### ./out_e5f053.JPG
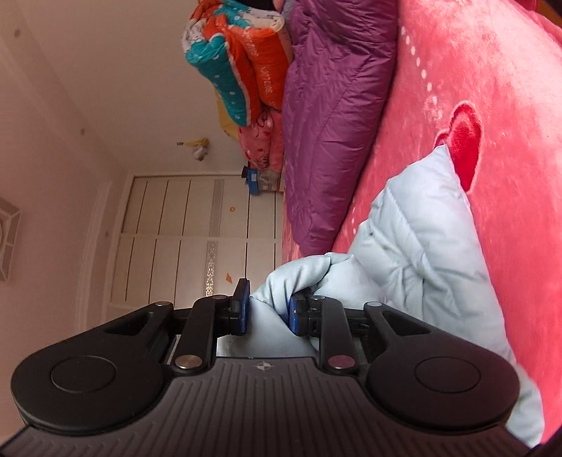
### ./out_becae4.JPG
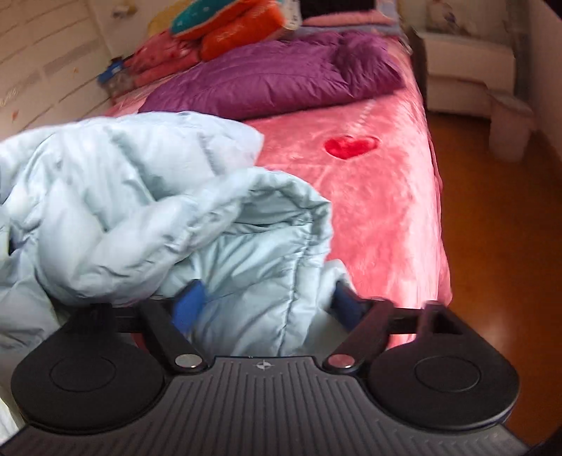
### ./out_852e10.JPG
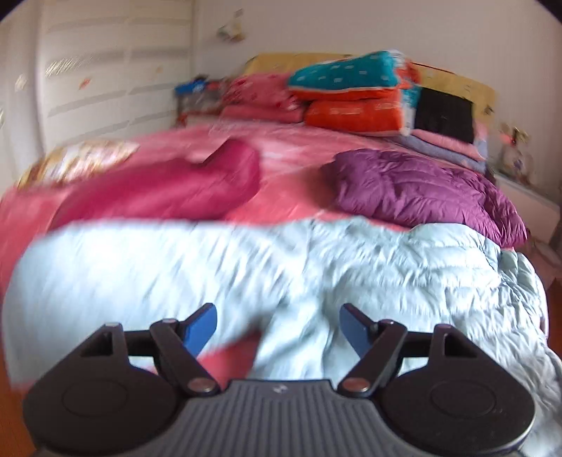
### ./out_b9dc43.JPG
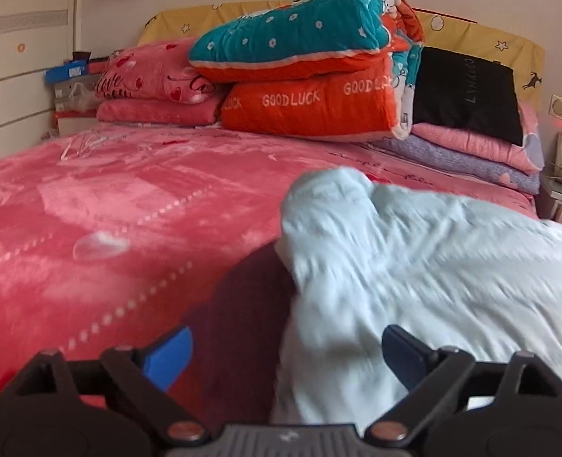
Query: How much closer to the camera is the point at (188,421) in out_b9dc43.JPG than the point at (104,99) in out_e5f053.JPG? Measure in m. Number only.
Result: 1.68
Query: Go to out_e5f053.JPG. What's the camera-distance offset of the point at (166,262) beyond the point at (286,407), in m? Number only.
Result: 2.59
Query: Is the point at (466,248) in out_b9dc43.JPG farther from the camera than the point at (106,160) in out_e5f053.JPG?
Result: no
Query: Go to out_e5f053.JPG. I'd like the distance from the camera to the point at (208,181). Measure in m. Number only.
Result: 2.97
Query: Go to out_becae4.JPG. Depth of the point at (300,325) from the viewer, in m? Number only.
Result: 0.10
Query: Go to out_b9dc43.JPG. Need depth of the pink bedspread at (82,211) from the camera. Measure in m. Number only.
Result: 0.53
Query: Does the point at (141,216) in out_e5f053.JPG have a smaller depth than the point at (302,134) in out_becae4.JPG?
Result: no
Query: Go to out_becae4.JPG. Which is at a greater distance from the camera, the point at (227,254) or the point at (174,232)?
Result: point at (227,254)
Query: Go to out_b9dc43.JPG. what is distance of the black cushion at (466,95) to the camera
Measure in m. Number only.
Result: 0.85
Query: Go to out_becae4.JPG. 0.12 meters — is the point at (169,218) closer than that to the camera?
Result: yes
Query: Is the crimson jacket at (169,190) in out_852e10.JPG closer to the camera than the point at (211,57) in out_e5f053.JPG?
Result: yes
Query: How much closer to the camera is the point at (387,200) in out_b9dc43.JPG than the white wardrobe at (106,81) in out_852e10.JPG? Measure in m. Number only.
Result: 1.20
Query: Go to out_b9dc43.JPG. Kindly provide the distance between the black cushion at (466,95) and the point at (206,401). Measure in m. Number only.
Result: 1.01
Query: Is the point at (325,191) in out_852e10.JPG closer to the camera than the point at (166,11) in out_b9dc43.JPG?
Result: yes
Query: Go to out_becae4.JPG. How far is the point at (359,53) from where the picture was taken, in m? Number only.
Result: 0.34
